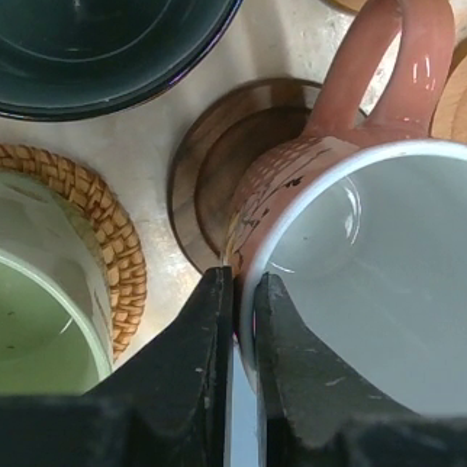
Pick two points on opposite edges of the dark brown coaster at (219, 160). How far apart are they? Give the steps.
True size ≈ 7.4 cm
Edges: (177, 244), (276, 76)
Size in the image = √((276 − 177)² + (244 − 76)²) = 195 px
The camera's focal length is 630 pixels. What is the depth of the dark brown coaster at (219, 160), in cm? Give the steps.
Depth = focal length × true size / size in the image = 630 × 7.4 / 195 = 23.9 cm
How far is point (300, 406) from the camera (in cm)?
7.3
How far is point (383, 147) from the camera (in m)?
0.134
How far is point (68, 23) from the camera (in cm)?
20.6
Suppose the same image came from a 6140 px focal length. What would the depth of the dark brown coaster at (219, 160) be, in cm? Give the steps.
Depth = focal length × true size / size in the image = 6140 × 7.4 / 195 = 233.0 cm
